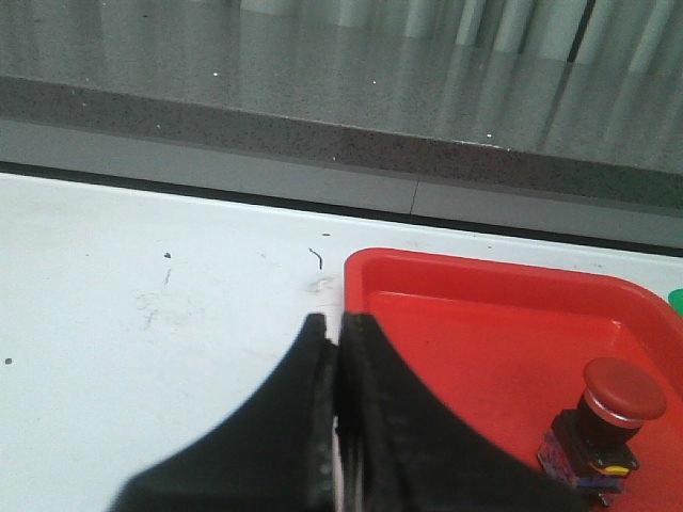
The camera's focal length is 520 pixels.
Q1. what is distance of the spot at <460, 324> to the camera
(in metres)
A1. 0.408 metres.

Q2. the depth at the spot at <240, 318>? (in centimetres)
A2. 37.8 centimetres.

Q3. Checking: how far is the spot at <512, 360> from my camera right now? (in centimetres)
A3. 38.0 centimetres.

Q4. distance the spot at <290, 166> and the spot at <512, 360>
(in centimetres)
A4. 27.6 centimetres.

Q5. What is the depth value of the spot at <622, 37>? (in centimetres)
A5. 104.6 centimetres.

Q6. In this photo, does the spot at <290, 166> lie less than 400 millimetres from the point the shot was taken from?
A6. No.

